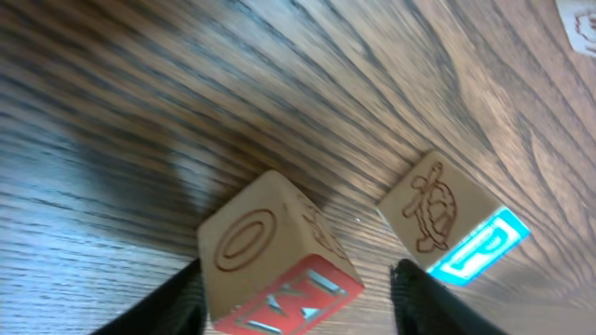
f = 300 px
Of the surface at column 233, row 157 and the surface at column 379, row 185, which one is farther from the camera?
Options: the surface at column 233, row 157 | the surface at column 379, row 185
the surface at column 379, row 185
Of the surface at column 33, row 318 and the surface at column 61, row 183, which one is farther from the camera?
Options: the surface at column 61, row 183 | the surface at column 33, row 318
the surface at column 33, row 318
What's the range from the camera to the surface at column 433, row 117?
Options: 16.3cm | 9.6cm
9.6cm
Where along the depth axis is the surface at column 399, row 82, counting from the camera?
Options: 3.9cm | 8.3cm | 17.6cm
8.3cm
